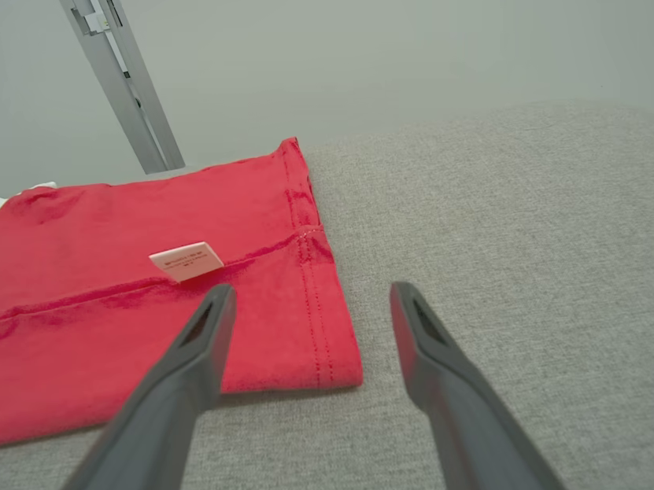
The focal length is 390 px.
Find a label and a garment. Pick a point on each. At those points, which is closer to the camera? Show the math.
Label: at (186, 261), depth ≈ 19.3 cm
Garment: at (69, 296), depth ≈ 21.9 cm
Compare the depths: 19.3 < 21.9
Closer: label
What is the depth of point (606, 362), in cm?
15.2
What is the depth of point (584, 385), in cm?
14.7
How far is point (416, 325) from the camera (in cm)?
9.0
